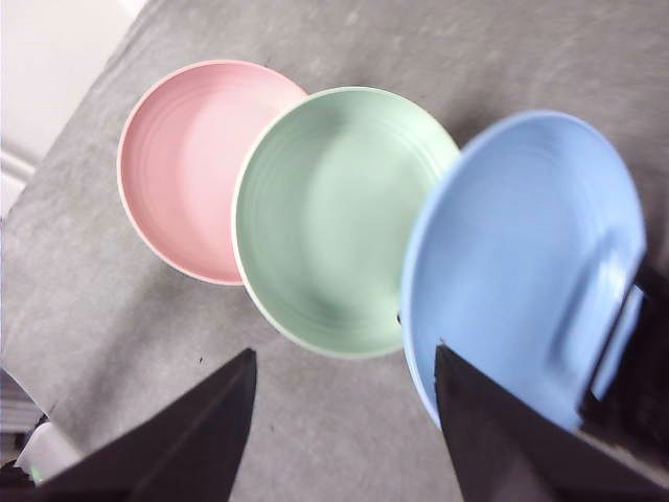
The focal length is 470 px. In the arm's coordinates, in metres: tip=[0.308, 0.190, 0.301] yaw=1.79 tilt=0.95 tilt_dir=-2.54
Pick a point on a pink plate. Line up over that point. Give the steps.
Pink plate: pixel (189, 167)
Going straight down, the gripper lands at: (517, 449)
Error right in the image ≈ -0.230 m
Error up in the image ≈ 0.237 m
Image right, in the arm's axes = (cos(yaw), sin(yaw)) = (cos(1.79), sin(1.79)) = (-0.217, 0.976)
Image up, in the arm's axes = (-sin(yaw), cos(yaw)) = (-0.976, -0.217)
Move = error right × image right + error up × image up = -0.230 × (-0.217, 0.976) + 0.237 × (-0.976, -0.217) = (-0.181, -0.276) m
New position = tip + move = (0.308, 0.190) + (-0.181, -0.276) = (0.127, -0.086) m
Length of the move = √((-0.181)² + (-0.276)²) = 0.330 m
Lined up before moving (within 0.02 m)? 0.330 ≥ 0.02, so no
